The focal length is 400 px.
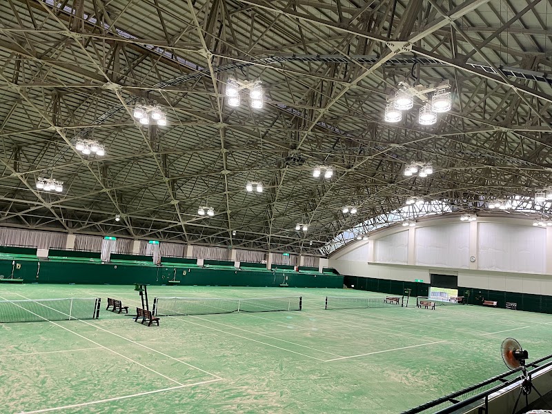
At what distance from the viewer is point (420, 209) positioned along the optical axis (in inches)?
2318

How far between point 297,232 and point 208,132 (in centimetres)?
3621

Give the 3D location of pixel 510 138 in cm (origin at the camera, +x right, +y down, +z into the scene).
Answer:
(1697, -496, 2895)

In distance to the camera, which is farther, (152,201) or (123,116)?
(152,201)

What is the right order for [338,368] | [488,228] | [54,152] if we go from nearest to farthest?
[338,368] < [54,152] < [488,228]

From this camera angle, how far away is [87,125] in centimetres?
2541

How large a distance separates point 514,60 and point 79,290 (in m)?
34.8

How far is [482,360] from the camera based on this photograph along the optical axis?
56.8ft

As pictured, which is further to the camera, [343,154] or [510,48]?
[343,154]

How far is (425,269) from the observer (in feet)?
198

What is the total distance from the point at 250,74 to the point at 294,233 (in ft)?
151

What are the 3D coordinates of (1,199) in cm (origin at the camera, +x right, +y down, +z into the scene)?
(-2721, -79, 3966)

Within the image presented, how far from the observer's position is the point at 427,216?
60219 millimetres

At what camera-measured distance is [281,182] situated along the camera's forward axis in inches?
1491

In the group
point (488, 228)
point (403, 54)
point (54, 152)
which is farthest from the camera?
point (488, 228)

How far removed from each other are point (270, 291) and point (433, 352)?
33.5 metres

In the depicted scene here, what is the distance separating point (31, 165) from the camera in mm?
36406

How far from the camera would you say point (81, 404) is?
924 centimetres

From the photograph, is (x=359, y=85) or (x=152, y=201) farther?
(x=152, y=201)

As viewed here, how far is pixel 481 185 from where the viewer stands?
1428 inches

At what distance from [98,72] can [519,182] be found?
36.9 meters

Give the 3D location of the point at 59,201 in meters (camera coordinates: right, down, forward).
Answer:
(-21.41, -0.51, 39.66)

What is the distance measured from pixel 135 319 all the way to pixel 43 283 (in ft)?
75.0
